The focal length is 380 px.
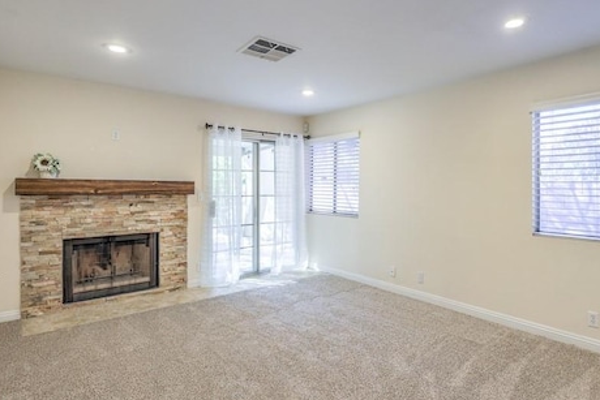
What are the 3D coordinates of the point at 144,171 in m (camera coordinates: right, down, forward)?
(-1.86, -0.34, 4.73)

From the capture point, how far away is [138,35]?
119 inches

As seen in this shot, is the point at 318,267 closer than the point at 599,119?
No

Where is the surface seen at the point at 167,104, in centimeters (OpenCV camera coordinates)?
(-163, -119, 488)

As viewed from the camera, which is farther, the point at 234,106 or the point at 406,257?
the point at 234,106

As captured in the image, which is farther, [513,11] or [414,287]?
[414,287]

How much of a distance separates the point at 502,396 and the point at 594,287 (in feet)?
4.54

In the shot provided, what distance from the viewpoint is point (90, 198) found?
172 inches

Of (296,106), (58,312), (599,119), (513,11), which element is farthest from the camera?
(296,106)

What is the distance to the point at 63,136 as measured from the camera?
4.24 m

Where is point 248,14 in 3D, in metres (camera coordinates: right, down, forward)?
(-0.34, -1.26, 2.61)

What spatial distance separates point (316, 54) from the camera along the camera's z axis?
3293 mm

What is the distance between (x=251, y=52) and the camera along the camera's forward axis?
3.30m

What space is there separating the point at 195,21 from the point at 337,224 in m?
3.51

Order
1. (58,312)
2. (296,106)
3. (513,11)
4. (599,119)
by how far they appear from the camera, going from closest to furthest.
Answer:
(513,11) → (599,119) → (58,312) → (296,106)

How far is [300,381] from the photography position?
8.39 feet

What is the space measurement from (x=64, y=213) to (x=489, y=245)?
175 inches

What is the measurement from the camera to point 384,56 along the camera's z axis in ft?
10.8

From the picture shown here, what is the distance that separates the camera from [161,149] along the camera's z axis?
4850 mm

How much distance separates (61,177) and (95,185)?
0.34 m

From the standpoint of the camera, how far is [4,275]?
3.95 m

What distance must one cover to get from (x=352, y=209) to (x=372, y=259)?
796 millimetres

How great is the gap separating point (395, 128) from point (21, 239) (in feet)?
13.9
